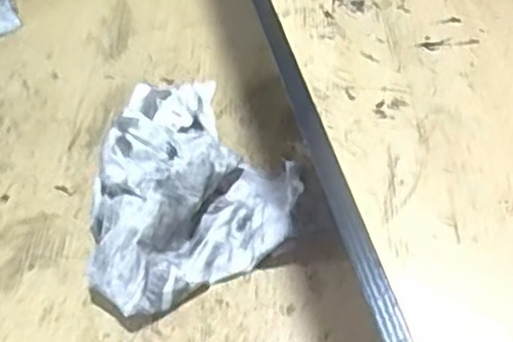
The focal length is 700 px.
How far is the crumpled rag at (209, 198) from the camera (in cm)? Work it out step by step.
Endpoints: (153, 84), (153, 315)
True span ≈ 20.3 cm
Span in the image = 315 - 84 = 231 px
Distance from the camera = focal length * true span / span in the image = 700 * 20.3 / 231 = 61.5 cm
